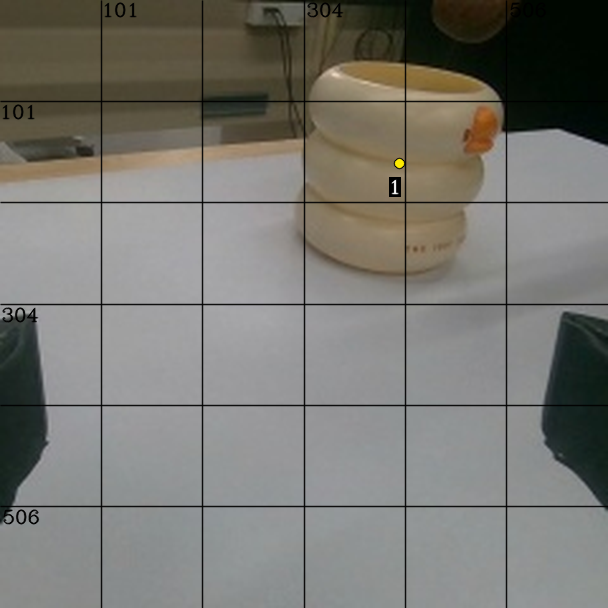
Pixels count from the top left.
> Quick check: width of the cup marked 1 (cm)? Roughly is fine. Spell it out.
ten centimetres
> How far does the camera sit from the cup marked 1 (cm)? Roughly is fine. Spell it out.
twenty-eight centimetres
